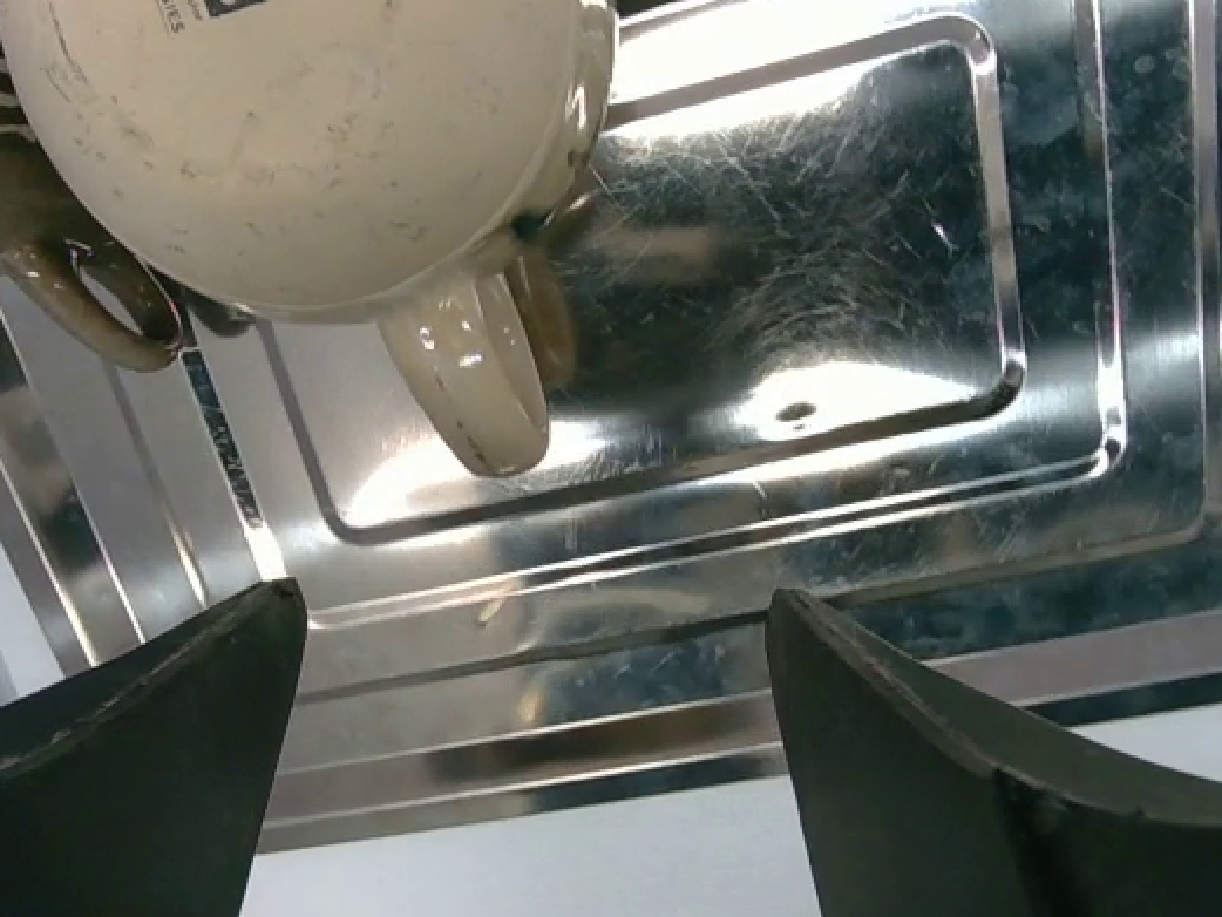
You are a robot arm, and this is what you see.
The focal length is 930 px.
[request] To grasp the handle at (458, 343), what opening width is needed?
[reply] Just about 2.3 cm.
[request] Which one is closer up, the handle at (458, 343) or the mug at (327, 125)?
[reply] The mug is closer.
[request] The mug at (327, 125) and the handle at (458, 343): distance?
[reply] It comes to 4.4 cm.
